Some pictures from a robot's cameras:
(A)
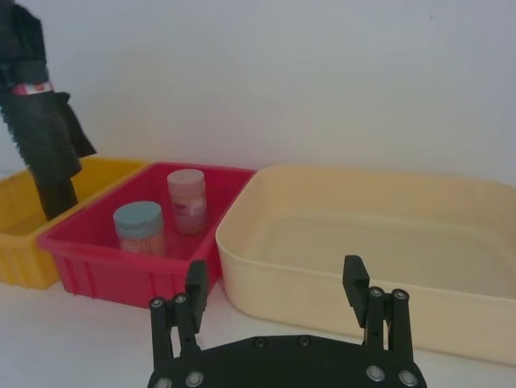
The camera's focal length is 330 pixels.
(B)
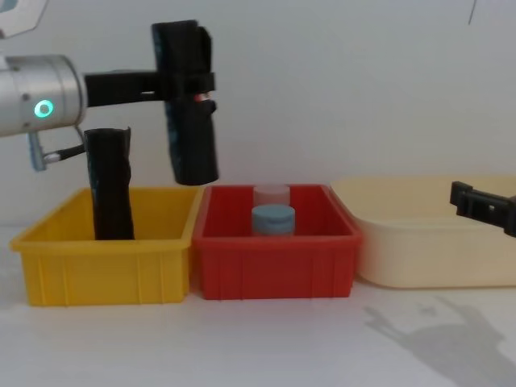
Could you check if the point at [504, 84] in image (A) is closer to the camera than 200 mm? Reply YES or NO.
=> NO
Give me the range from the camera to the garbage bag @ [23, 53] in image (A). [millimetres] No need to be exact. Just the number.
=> 320
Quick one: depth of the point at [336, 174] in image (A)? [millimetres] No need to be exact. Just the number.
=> 481
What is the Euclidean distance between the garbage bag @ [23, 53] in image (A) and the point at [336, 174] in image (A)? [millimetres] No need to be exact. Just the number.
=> 397
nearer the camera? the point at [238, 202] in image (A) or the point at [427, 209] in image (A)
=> point at [238, 202] in image (A)
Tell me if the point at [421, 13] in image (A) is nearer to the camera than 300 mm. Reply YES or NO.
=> NO
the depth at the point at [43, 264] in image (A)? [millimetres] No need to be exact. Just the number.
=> 345
